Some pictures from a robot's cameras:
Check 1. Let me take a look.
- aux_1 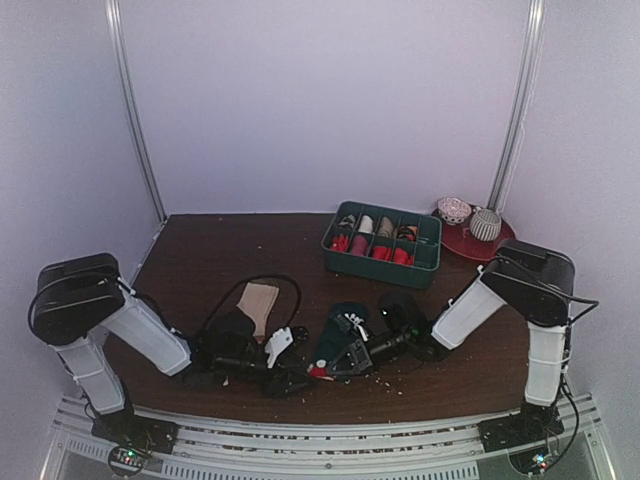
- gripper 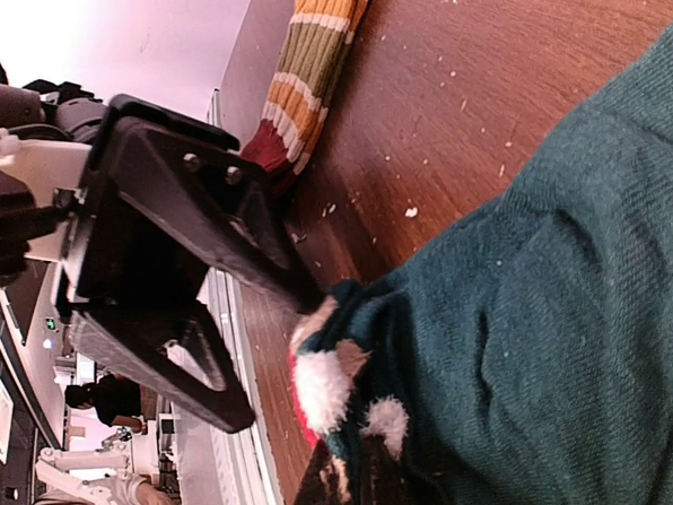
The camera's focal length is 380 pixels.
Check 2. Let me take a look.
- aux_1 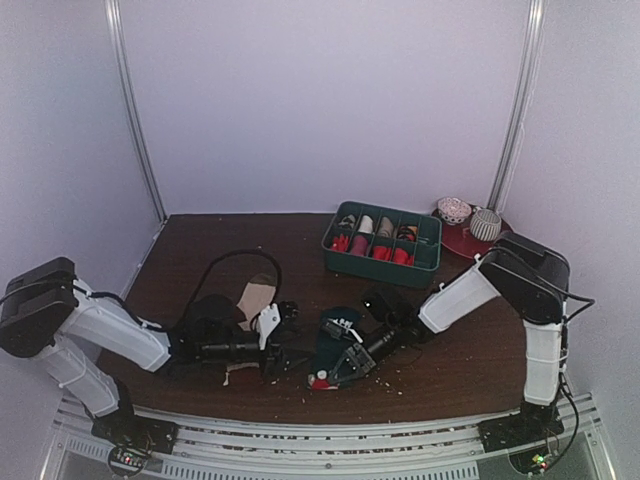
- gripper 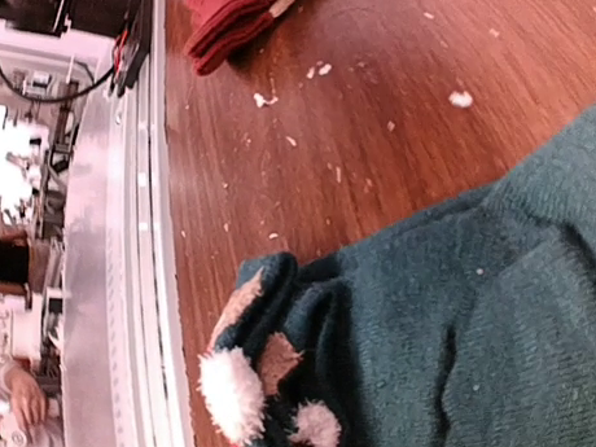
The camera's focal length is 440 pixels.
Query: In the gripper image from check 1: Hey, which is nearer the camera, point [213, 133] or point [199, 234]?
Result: Point [199, 234] sits closer.
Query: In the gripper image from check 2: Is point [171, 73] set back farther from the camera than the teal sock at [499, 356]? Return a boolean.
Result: true
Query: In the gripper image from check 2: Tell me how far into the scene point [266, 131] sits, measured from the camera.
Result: The depth is 14.5 cm.
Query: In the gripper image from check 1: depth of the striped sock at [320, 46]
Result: Estimated at 16.4 cm.
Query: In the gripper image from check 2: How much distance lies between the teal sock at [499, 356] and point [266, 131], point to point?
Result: roughly 10.6 cm
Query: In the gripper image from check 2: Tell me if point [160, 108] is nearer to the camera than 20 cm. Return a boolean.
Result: false
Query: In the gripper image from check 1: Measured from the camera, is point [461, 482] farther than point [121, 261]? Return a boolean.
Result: false
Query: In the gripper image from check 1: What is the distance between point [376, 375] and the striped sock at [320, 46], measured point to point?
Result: It's about 14.8 cm.
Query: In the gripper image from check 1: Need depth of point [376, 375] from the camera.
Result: It's 8.9 cm away.
